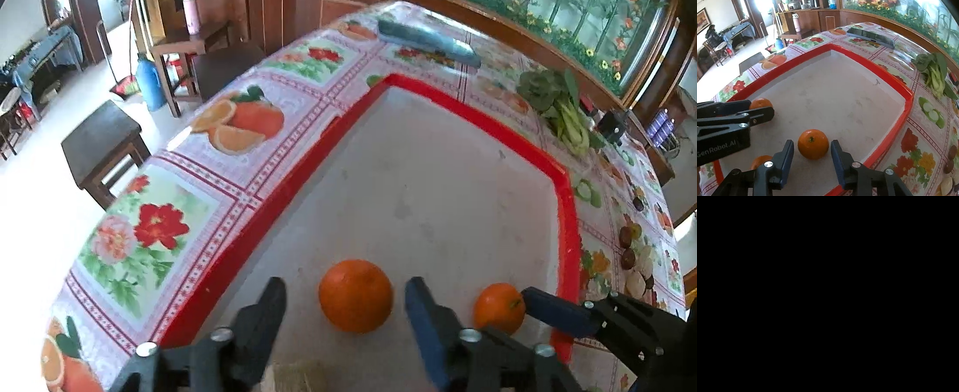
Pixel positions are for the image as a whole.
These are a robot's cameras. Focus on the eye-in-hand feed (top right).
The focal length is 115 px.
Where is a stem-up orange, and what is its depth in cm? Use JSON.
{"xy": [813, 144], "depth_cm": 11.1}
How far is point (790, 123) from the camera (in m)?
0.156
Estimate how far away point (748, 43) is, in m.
2.731
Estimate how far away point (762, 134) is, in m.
0.153
